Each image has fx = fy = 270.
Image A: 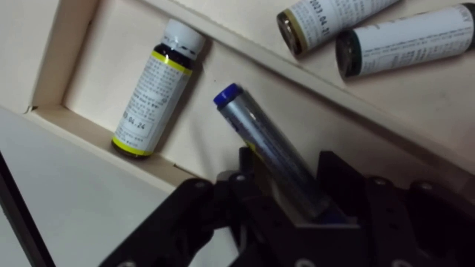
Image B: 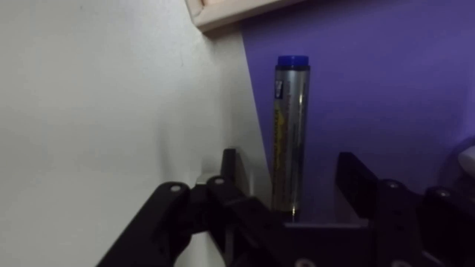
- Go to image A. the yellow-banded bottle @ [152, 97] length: 7.4 centimeters
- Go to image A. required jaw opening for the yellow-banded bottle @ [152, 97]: 2.3 centimeters
